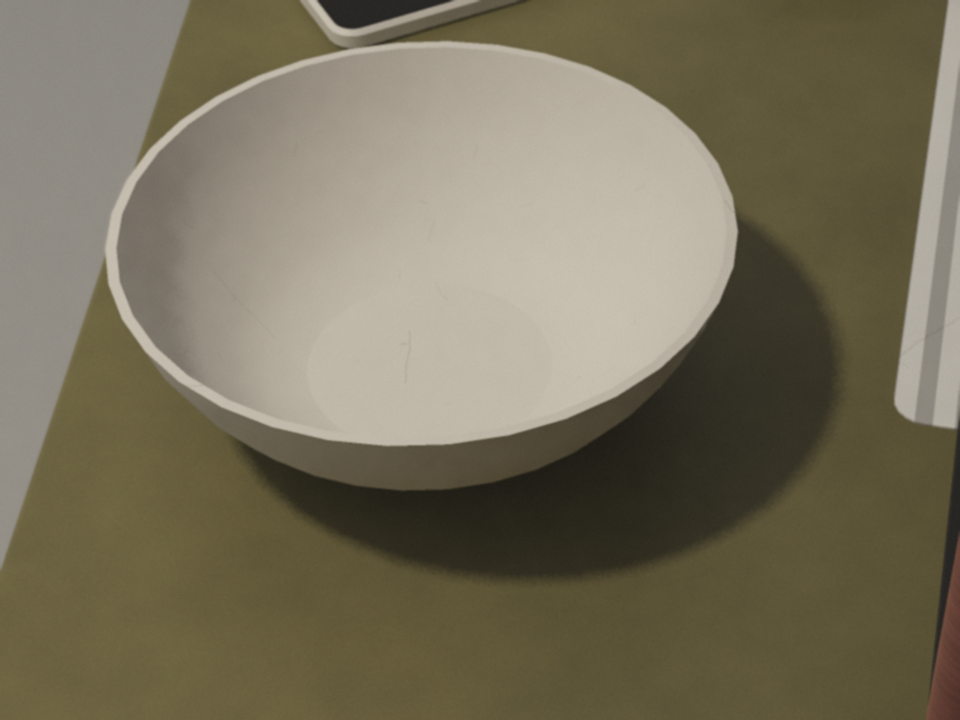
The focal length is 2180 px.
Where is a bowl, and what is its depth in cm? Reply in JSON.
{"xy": [422, 260], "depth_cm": 68.3}
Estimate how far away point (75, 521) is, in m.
0.613
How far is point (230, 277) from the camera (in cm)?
65.7
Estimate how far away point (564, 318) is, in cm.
66.2
